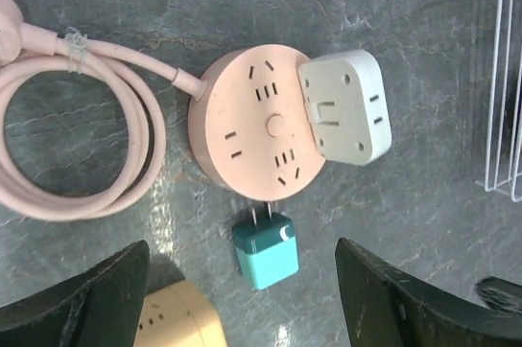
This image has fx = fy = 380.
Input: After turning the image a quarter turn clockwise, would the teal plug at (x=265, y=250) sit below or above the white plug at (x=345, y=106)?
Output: above
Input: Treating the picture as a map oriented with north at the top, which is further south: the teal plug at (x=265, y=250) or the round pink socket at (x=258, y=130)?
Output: the teal plug
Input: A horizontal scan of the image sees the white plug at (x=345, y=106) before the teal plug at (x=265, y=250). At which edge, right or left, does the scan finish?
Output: left
